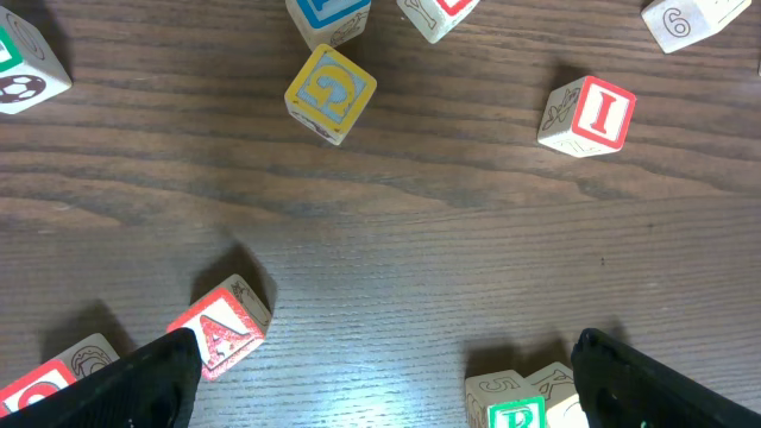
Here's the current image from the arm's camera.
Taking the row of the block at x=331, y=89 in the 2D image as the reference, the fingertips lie below it.
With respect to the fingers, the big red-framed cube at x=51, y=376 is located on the left.
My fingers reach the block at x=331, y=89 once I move 0.022 metres left, 0.047 metres up and 0.102 metres forward.
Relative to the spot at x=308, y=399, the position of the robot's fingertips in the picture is higher.
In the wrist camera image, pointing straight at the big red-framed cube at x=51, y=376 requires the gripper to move down.
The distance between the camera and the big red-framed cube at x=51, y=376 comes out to 0.151 metres.
